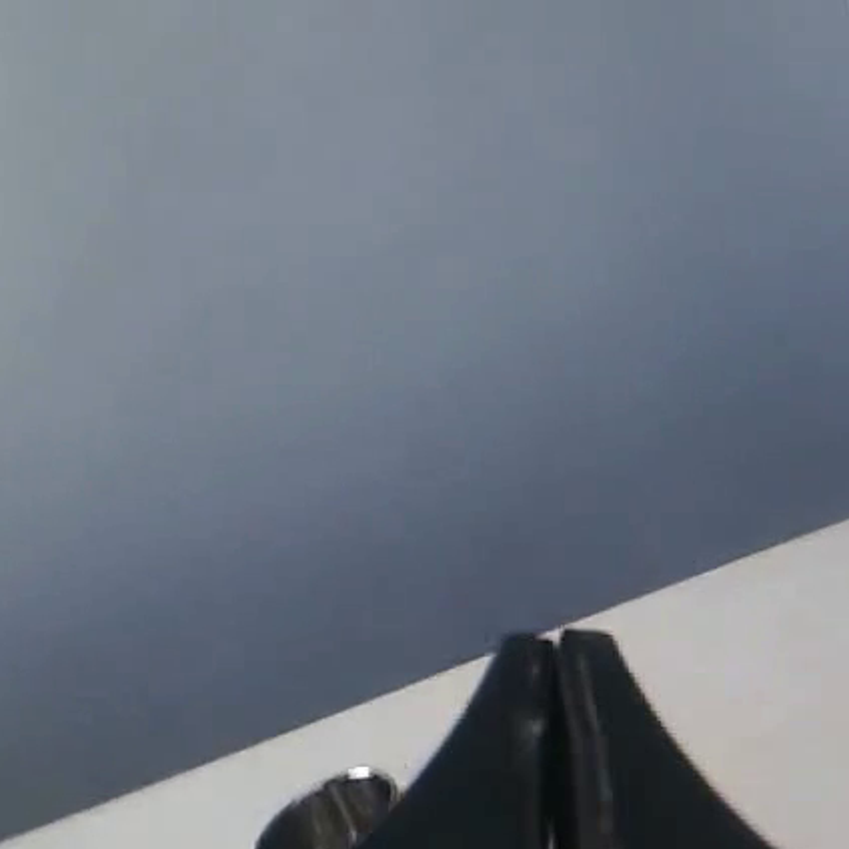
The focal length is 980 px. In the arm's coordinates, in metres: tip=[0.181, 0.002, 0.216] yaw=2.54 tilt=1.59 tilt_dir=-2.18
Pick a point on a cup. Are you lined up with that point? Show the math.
Cup: at (327, 825)
Spot straight below the gripper: below the image
Offset right in the image: about -0.189 m
Offset up in the image: about 0.285 m
Image right, in the arm's axes = (cos(yaw), sin(yaw)) = (cos(2.54), sin(2.54)) = (-0.824, 0.566)
Image up, in the arm's axes = (-sin(yaw), cos(yaw)) = (-0.566, -0.824)
Move = offset right * image right + offset up * image up = -0.189 * (-0.824, 0.566) + 0.285 * (-0.566, -0.824) = (-0.006, -0.342) m
Target = tip + move = (0.181, 0.002) + (-0.006, -0.342) = (0.175, -0.340) m
Distance to move = sqrt((-0.006)^2 + (-0.342)^2) = 0.342 m
Lined up (within 0.02 m)? 0.342 >= 0.02, so no
